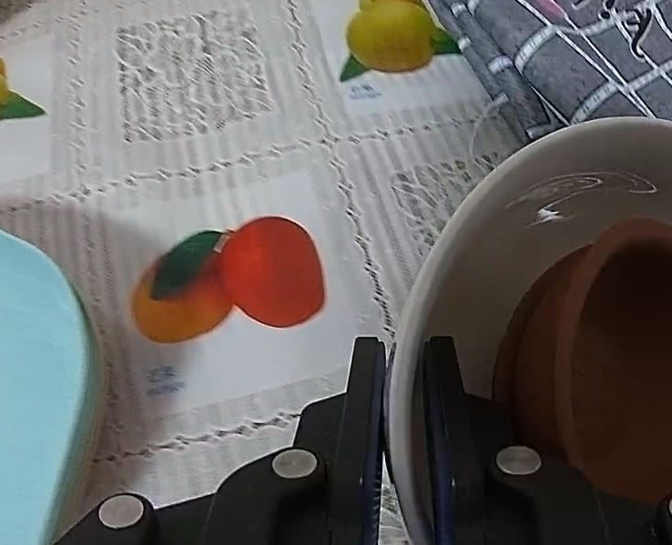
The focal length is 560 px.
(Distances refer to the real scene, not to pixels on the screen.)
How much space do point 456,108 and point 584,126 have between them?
19.1 centimetres

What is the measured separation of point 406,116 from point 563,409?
0.714ft

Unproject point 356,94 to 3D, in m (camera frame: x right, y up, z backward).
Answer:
(0.010, 0.092, -0.281)

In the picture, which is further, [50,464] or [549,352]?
[50,464]

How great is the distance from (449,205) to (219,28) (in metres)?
0.16

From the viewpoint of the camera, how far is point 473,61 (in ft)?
0.94

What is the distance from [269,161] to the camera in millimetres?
261

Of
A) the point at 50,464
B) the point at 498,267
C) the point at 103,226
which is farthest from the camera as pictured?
the point at 103,226

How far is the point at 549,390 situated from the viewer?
0.09 m

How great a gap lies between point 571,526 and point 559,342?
0.04m

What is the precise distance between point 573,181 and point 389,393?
62 mm

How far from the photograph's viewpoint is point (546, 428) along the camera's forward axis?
9.1cm

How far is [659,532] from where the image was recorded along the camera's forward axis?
6.3 centimetres

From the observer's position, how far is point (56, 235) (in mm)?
236

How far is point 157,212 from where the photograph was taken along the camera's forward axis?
0.25 metres

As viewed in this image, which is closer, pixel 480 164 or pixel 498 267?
pixel 498 267

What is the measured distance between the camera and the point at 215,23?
0.953ft

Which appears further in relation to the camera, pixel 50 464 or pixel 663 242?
pixel 50 464

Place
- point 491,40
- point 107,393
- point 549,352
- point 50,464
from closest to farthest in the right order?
point 549,352, point 50,464, point 107,393, point 491,40

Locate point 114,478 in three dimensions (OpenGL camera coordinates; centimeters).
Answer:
(-8.9, -8.3, -20.2)

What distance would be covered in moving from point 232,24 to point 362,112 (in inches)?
3.72

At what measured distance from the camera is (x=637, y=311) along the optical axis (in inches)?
4.76

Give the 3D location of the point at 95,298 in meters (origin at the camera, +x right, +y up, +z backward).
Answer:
(-0.105, -0.013, -0.228)
